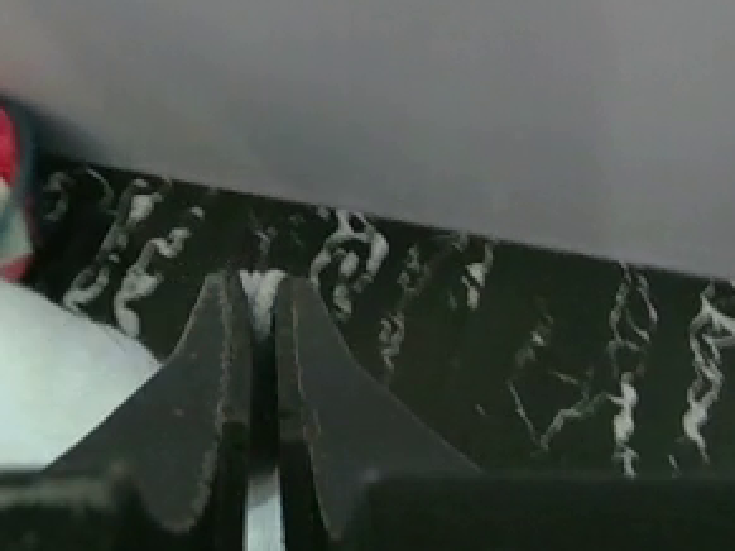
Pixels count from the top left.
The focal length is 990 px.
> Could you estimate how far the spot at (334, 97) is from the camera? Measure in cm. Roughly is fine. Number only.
50
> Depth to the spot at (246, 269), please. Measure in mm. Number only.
629
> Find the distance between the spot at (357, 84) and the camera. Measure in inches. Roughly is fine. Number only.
19
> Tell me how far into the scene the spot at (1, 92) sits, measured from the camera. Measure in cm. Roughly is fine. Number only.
64
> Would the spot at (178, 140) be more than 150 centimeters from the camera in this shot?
No.
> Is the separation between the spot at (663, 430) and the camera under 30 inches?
Yes.
